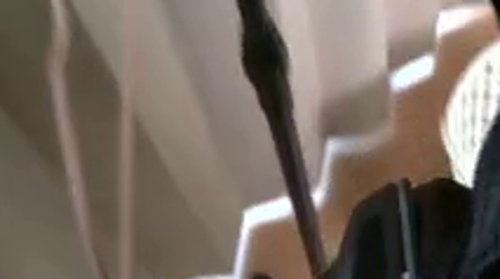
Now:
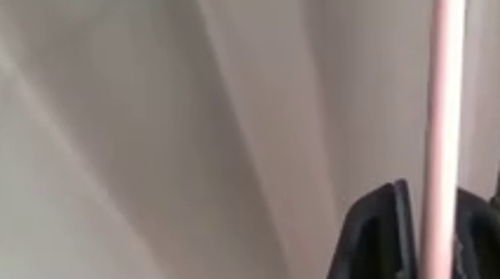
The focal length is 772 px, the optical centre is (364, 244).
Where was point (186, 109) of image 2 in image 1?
[34, 8]
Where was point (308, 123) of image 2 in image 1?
[152, 19]
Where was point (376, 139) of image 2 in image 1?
[217, 29]
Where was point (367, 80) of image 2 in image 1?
out of view
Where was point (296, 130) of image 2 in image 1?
[140, 24]
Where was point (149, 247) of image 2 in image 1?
[29, 140]
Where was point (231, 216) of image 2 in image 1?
[95, 104]
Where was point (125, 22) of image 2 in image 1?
out of view
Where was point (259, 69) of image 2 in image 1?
out of view
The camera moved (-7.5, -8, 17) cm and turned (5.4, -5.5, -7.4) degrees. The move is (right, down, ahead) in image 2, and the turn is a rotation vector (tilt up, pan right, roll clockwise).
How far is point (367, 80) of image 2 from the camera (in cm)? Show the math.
Match in image 1: out of view, so can't triangulate
Estimated depth ≈ 75.7 cm
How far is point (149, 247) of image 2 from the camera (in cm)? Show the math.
Match in image 1: (29, 140)
Lens distortion: small
Corrected for the turn = (29, 140) rotated by (-5.4, 5.5, 7.4) degrees = (127, 180)
Disparity in y = 180 - 247 = -67 px
Pixels from centre = 180 - 244 = -64 px
Depth = (focal length · move down - pixels from centre · move ahead) / disparity = (772 · (-8) - (-64) · 17) / (-67) = (-6176 - (-1088)) / (-67) = -5088 / (-67) = 75.9 cm
